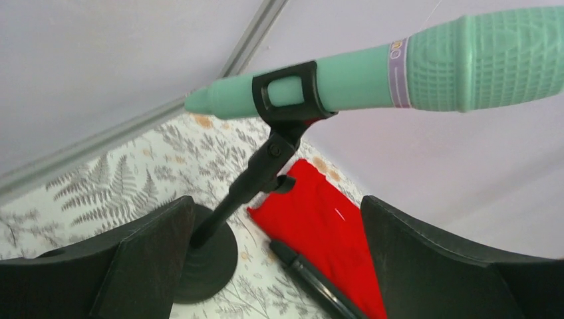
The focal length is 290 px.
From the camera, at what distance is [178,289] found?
26.8cm

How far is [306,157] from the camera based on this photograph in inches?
22.86

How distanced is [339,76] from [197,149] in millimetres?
304

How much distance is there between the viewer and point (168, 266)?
11.2cm

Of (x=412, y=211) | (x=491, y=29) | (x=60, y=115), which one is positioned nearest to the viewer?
(x=491, y=29)

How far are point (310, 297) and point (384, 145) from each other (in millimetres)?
359

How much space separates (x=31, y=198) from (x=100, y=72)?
137 millimetres

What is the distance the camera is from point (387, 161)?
0.61 m

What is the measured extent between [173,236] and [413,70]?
13.1 centimetres

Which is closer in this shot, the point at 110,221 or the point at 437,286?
the point at 437,286

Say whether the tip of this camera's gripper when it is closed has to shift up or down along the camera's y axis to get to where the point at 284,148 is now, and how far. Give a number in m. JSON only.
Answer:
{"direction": "up", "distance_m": 0.028}

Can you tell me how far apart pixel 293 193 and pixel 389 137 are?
266 mm

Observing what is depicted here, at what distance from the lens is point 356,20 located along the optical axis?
0.51 metres

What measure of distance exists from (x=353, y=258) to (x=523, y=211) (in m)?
0.40

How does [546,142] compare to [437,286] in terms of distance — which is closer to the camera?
[437,286]

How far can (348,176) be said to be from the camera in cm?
63.8

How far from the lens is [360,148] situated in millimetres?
618

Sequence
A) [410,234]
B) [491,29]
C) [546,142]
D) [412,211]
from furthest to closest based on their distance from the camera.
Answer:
[412,211]
[546,142]
[491,29]
[410,234]

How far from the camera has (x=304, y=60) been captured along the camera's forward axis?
570mm

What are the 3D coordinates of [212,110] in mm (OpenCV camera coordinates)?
(-53, -39, 214)

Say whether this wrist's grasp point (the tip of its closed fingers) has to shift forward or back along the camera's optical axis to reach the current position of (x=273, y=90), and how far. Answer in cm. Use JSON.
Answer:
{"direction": "forward", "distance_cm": 2.5}

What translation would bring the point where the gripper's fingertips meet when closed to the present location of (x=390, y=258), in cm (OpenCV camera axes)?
(4.4, 1.9, -3.9)

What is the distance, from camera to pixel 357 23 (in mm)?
509

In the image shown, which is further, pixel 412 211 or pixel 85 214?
pixel 412 211

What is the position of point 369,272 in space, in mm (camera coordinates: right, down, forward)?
(129, 164, 427)

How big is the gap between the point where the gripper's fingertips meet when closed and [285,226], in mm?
251

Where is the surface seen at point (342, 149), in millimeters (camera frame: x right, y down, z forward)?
(130, -30, 631)
